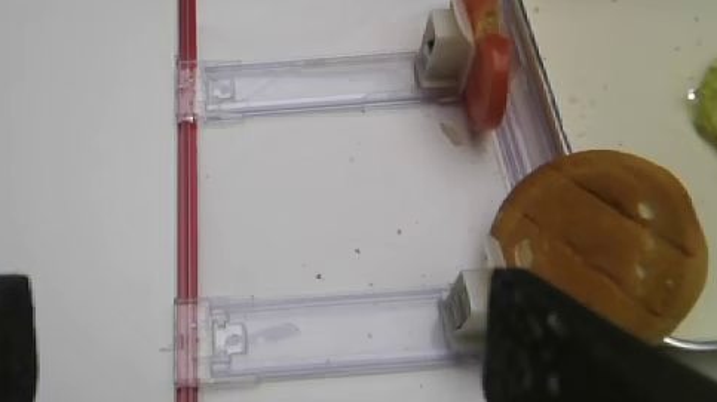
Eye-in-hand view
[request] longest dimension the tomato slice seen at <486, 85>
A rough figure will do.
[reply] 5 centimeters
